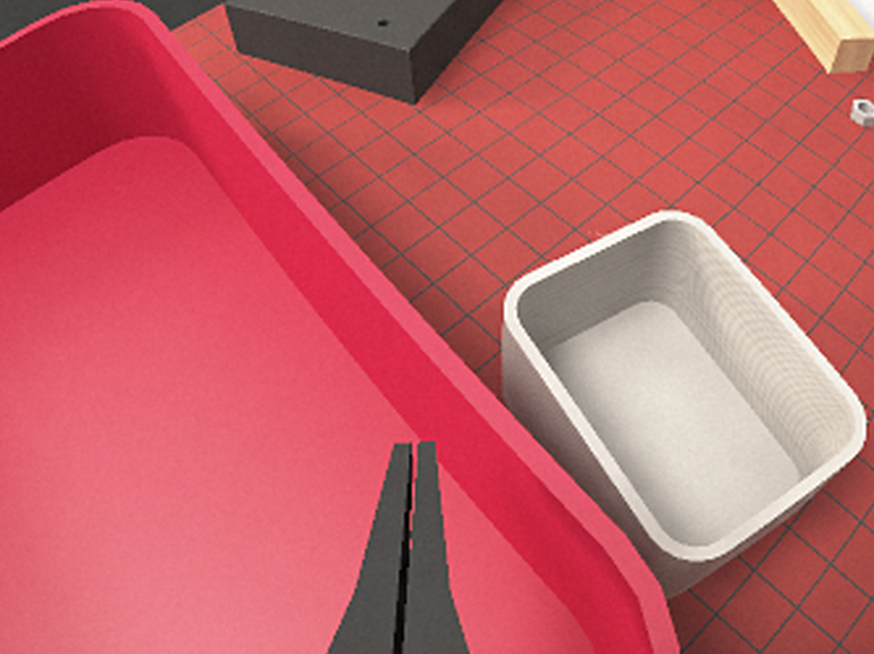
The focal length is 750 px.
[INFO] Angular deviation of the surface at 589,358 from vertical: 90°
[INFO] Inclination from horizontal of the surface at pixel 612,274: 90°
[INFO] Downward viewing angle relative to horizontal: 58°
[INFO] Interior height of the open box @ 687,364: 4 centimeters
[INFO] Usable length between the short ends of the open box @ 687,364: 7 centimeters
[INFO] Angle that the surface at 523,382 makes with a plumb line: 0°
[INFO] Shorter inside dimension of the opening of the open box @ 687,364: 5 centimeters
